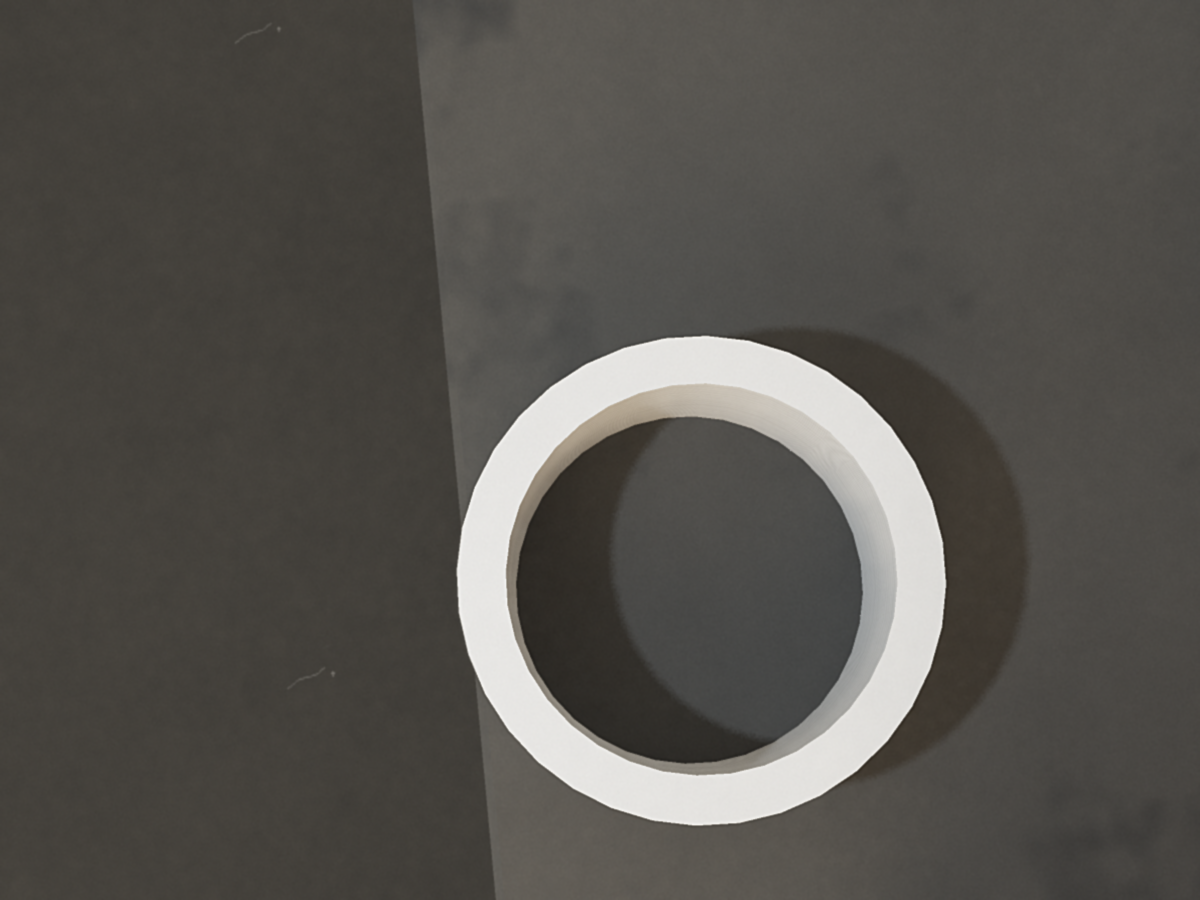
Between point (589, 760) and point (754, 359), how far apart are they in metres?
0.084

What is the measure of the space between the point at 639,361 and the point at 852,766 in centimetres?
8.8

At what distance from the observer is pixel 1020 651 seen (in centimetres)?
41.1

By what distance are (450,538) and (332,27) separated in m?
0.299

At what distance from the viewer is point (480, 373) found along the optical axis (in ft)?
1.373

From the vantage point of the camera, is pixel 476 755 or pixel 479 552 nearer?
pixel 479 552

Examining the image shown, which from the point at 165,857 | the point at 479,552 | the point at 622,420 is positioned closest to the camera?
the point at 479,552

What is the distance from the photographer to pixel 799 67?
0.427 meters

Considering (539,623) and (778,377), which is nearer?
(778,377)

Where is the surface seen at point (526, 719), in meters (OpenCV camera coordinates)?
(-0.014, 0.052, 0.362)

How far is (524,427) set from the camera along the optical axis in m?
0.369

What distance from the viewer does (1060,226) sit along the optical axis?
423 millimetres

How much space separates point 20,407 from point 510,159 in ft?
2.268

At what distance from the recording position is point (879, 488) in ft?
1.205

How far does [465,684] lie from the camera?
1027mm

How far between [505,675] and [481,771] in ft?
2.210

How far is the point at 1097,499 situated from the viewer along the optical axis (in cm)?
41.5

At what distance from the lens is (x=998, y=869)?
0.406 meters

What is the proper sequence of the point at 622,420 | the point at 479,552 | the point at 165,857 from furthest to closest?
1. the point at 165,857
2. the point at 622,420
3. the point at 479,552

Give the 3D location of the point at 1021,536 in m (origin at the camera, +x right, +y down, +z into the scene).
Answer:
(0.093, 0.019, 0.414)

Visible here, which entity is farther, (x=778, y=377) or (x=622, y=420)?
(x=622, y=420)

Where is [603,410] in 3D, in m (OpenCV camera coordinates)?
(0.001, -0.008, 0.371)

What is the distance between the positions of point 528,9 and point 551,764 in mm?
174
